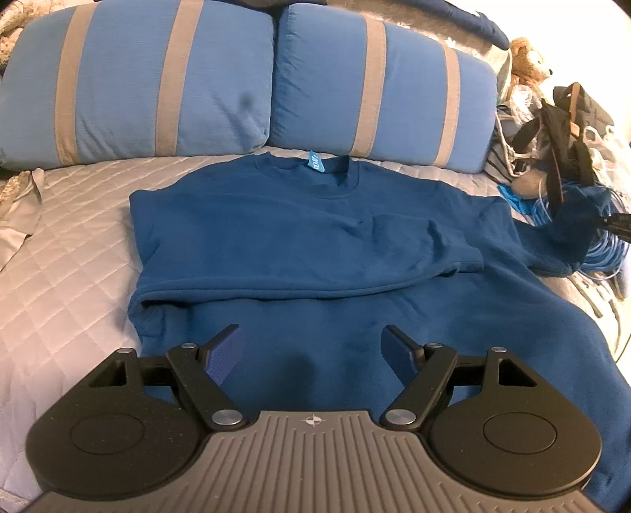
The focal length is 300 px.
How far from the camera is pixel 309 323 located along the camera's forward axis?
0.793 feet

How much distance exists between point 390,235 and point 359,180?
16.9cm

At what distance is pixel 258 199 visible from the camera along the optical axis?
37.7cm

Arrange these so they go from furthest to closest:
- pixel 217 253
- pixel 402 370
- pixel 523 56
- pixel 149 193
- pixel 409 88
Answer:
pixel 523 56, pixel 409 88, pixel 149 193, pixel 217 253, pixel 402 370

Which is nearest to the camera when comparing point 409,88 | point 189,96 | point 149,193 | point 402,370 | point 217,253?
point 402,370

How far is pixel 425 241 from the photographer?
14.46 inches

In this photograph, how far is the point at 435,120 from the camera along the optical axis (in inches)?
22.34

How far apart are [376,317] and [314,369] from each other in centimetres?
8.7

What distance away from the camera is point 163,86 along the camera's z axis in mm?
381

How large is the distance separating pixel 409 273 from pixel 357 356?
138 mm

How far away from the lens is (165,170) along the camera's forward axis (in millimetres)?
441

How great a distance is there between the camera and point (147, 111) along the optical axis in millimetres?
392

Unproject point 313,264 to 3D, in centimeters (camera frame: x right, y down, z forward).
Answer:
(0.1, 0.2, 30.4)

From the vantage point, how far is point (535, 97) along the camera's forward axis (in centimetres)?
59.7

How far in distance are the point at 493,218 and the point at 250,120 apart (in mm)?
478

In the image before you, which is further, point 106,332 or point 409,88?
point 409,88

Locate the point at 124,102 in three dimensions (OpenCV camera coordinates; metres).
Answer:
(-0.316, -0.271, 0.362)

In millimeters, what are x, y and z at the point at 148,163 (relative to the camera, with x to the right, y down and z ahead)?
(-295, -180, 447)

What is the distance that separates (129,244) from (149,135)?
0.243 meters

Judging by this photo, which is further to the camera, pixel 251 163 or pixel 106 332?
pixel 251 163

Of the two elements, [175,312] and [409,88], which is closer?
[175,312]

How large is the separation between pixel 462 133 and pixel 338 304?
0.594 m

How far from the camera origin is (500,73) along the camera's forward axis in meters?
0.657
